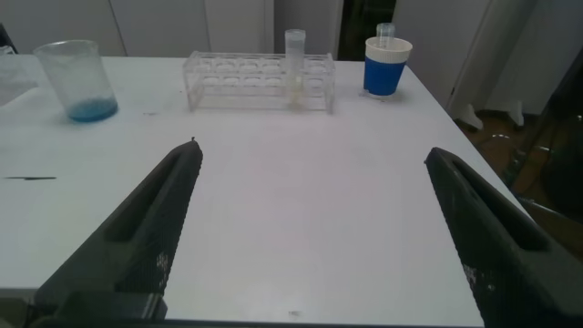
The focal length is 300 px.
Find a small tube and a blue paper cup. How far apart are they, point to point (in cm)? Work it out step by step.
Small tube: at (385, 27), depth ~ 51.7 cm
Blue paper cup: at (385, 60), depth ~ 48.9 cm
Gap across the image ~ 6.9 cm
Depth gap = 51.7 - 48.9 = 2.8 cm
Straight-line distance = sqrt(gap across the image**2 + depth gap**2) = sqrt(6.9**2 + 2.8**2) = 7.4 cm
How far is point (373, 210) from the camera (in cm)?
32.9
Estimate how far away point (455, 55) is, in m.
1.47
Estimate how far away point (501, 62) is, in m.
1.67
